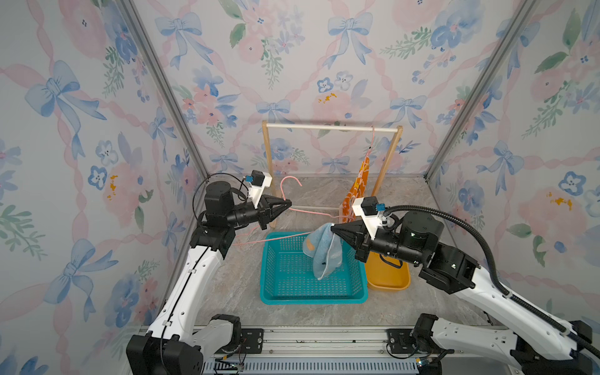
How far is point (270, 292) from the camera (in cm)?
81.5
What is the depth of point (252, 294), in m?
0.854
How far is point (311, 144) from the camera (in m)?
1.127
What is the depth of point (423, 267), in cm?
46.0
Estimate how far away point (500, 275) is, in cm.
81.5
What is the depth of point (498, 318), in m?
0.438
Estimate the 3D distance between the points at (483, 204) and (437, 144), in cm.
36.7
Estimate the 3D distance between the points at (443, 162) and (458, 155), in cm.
11.7
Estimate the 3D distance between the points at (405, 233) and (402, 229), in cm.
1.0
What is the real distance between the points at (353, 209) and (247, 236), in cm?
63.5
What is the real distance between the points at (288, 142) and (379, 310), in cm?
79.9
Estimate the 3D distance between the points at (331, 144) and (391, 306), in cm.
73.2
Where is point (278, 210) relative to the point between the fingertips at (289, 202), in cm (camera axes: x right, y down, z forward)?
-3.1, 2.3, -1.3
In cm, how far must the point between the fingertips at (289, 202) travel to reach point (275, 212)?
5.1
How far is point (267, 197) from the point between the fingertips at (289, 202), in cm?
6.7
